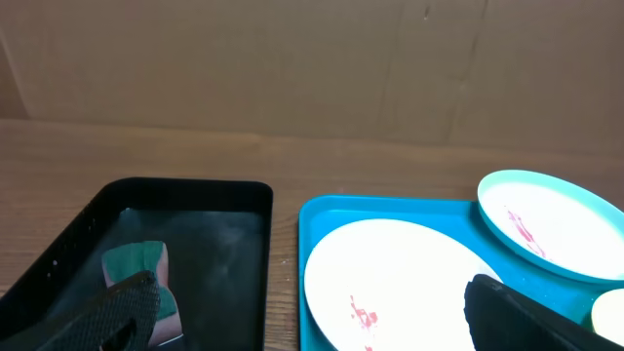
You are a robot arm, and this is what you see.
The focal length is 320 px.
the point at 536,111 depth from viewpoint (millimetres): 619
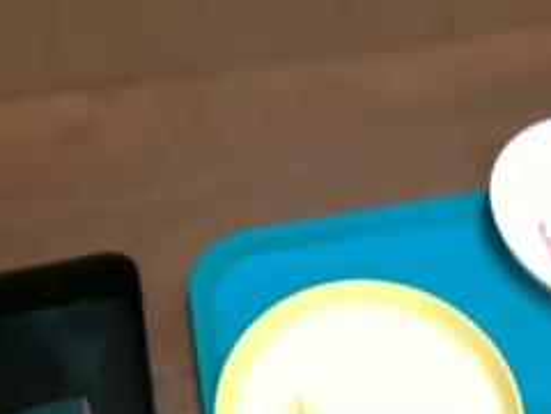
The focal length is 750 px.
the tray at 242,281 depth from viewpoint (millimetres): 555
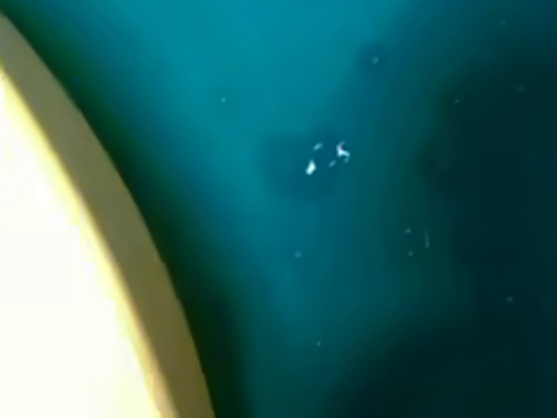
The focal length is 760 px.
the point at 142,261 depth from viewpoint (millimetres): 89
